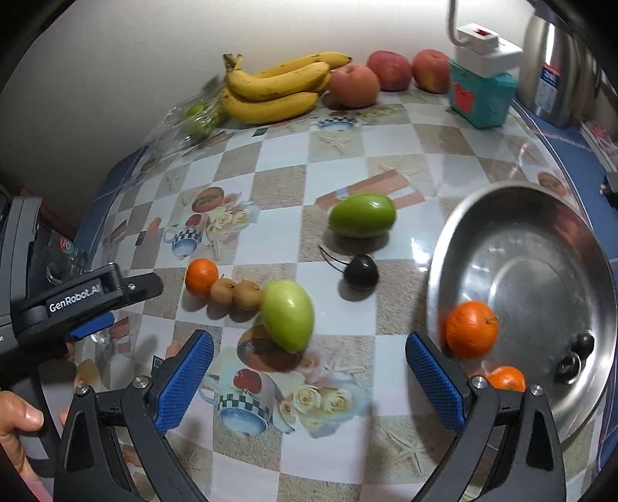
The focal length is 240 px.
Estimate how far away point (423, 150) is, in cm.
21.8
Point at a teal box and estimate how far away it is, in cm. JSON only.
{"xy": [481, 112], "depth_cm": 19.0}
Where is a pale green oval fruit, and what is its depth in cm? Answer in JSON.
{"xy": [286, 309], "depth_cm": 15.7}
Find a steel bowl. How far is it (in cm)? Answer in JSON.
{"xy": [509, 231], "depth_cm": 15.9}
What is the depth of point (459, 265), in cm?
15.8
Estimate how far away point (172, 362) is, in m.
0.077
